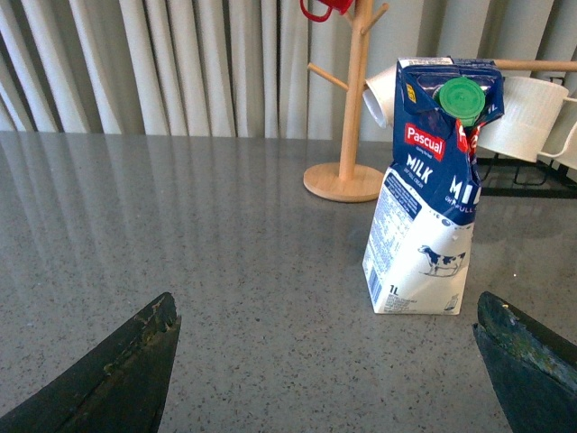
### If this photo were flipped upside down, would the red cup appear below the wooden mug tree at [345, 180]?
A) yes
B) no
A

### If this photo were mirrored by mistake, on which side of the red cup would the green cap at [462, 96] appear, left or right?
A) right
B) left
B

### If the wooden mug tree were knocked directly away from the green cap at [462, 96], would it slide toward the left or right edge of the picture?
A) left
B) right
A

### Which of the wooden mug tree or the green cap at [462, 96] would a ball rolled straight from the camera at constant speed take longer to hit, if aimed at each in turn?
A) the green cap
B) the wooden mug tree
B

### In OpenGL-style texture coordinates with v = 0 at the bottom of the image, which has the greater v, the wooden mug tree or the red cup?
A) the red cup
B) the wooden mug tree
A

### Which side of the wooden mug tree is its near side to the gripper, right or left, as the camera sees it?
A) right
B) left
B

